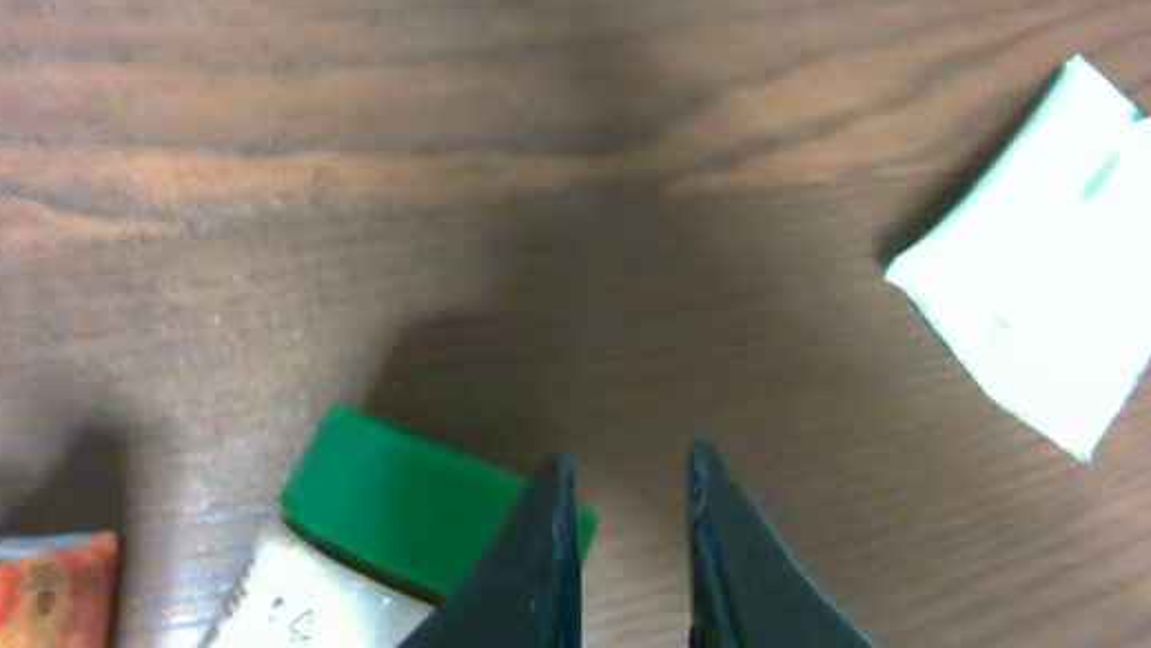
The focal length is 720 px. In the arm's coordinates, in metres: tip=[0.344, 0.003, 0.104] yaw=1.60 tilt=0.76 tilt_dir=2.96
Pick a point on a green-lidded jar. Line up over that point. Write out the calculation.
Green-lidded jar: at (393, 502)
Where the gripper would land: (537, 491)
Gap right in the image: about -0.033 m
Gap up in the image: about -0.001 m
Image right, in the arm's axes = (cos(yaw), sin(yaw)) = (cos(1.60), sin(1.60)) = (-0.029, 1.000)
Image up, in the arm's axes = (-sin(yaw), cos(yaw)) = (-1.000, -0.029)
Move = gap right * image right + gap up * image up = -0.033 * (-0.029, 1.000) + (-0.001) * (-1.000, -0.029) = (0.002, -0.033) m
New position = tip + move = (0.344, 0.003) + (0.002, -0.033) = (0.346, -0.030) m
Distance to move = sqrt(0.002^2 + (-0.033)^2) = 0.033 m
Lined up before the move (within 0.02 m)? 0.033 >= 0.02, so no
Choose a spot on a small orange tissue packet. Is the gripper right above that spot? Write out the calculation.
Small orange tissue packet: at (14, 593)
Where the gripper would land: (537, 491)
Gap right in the image: about -0.100 m
Gap up in the image: about -0.018 m
Image right, in the arm's axes = (cos(yaw), sin(yaw)) = (cos(1.60), sin(1.60)) = (-0.029, 1.000)
Image up, in the arm's axes = (-sin(yaw), cos(yaw)) = (-1.000, -0.029)
Move = gap right * image right + gap up * image up = -0.100 * (-0.029, 1.000) + (-0.018) * (-1.000, -0.029) = (0.021, -0.099) m
New position = tip + move = (0.344, 0.003) + (0.021, -0.099) = (0.365, -0.096) m
Distance to move = sqrt(0.021^2 + (-0.099)^2) = 0.101 m
Lined up (within 0.02 m)? 0.101 >= 0.02, so no
